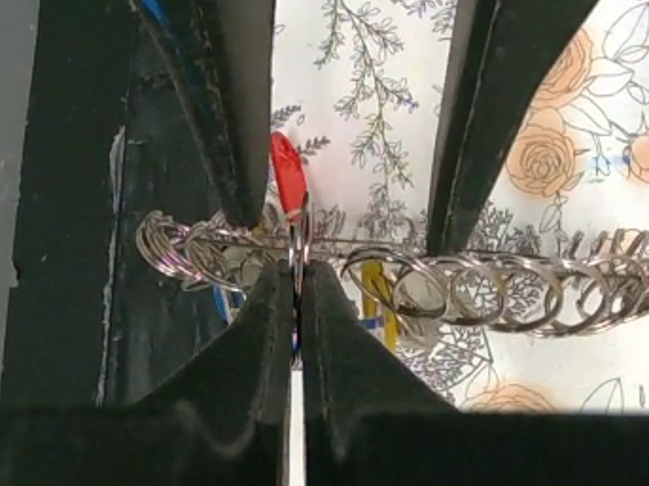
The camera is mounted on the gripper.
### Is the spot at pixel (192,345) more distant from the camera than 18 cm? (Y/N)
Y

